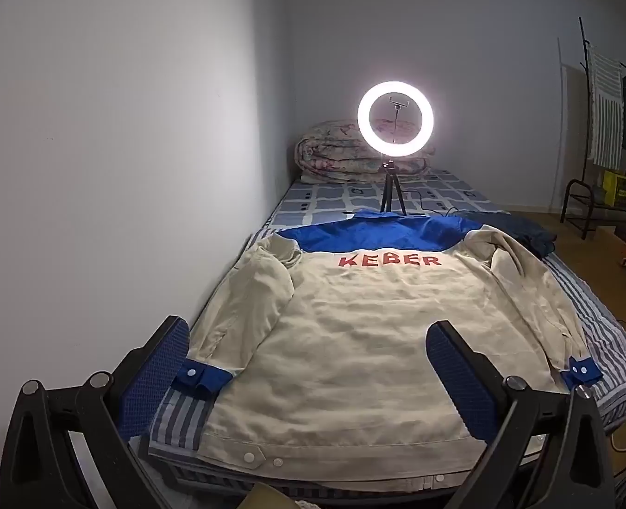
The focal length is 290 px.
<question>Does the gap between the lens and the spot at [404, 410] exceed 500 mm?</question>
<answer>no</answer>
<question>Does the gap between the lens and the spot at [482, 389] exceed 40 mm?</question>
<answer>yes</answer>
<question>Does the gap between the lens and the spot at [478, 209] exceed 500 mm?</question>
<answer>yes</answer>
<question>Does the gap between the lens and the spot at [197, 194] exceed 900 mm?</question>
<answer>no</answer>
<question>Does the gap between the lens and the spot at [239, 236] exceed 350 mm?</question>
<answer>yes</answer>
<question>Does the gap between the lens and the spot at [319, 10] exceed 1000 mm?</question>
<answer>yes</answer>
